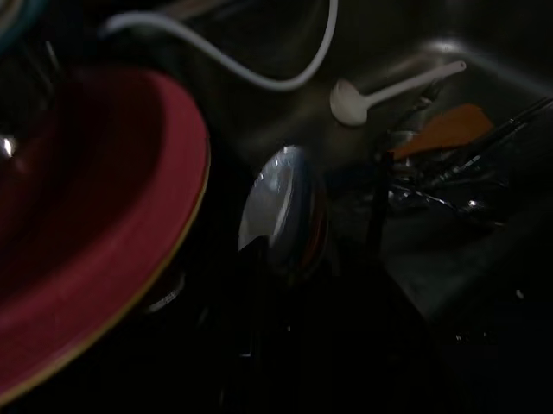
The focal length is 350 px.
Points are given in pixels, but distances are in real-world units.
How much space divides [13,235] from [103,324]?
87mm

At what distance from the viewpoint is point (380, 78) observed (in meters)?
0.562

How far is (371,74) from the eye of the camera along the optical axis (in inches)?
22.00

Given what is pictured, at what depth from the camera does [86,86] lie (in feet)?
0.730

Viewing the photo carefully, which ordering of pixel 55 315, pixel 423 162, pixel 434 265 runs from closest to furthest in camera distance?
pixel 55 315 < pixel 434 265 < pixel 423 162

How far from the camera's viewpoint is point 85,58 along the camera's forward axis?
0.269 meters

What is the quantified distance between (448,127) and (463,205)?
0.443ft

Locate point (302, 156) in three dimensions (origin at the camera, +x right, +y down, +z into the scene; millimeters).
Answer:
(11, -20, 137)

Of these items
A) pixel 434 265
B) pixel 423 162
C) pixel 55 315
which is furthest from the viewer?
pixel 423 162

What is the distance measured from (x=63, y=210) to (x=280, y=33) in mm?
366

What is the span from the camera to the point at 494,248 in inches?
7.03

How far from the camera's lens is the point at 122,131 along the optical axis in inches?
7.97

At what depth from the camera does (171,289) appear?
0.157 meters

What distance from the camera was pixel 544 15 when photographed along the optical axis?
469 mm

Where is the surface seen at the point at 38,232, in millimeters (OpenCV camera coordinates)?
(-118, 13, 170)

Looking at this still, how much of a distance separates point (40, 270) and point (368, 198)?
35.5 cm

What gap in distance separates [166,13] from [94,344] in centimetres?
34.5

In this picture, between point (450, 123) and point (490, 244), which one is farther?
point (450, 123)

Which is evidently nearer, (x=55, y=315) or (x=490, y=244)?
(x=55, y=315)

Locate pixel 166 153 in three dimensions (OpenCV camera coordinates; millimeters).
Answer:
(-56, -26, 176)

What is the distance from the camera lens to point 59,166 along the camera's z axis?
0.187 meters

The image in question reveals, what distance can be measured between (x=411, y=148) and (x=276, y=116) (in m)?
0.197
